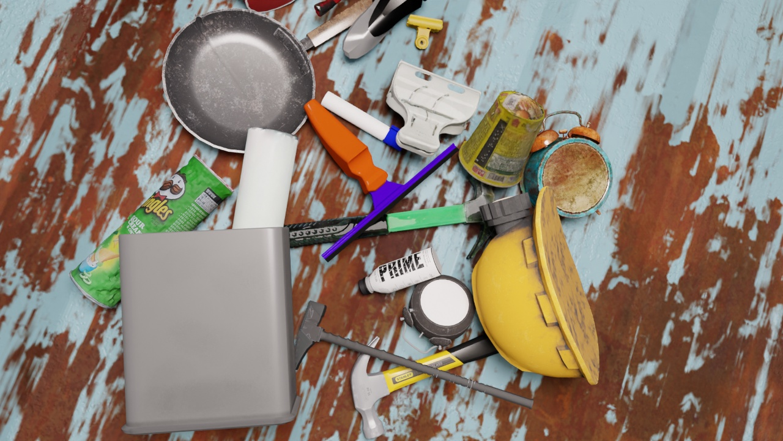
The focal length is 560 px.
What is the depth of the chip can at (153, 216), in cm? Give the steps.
Edges: (85, 296), (213, 171)
True span across the line of sight ≈ 23.6 cm
Apparent span = sqrt((213 - 85)^2 + (296 - 171)^2) = 179 px
Depth = focal length * true span / apparent span = 560 * 23.6 / 179 = 73.8 cm
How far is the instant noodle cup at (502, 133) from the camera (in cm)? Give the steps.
Edges: (519, 92), (483, 183)
True span across the line of sight ≈ 13.5 cm
Apparent span = sqrt((519 - 483)^2 + (183 - 92)^2) = 98 px
Depth = focal length * true span / apparent span = 560 * 13.5 / 98 = 77.1 cm
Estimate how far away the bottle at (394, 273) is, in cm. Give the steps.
Edges: (358, 289), (438, 260)
True span across the line of sight ≈ 11.8 cm
Apparent span = sqrt((438 - 358)^2 + (289 - 260)^2) = 85 px
Depth = focal length * true span / apparent span = 560 * 11.8 / 85 = 77.7 cm
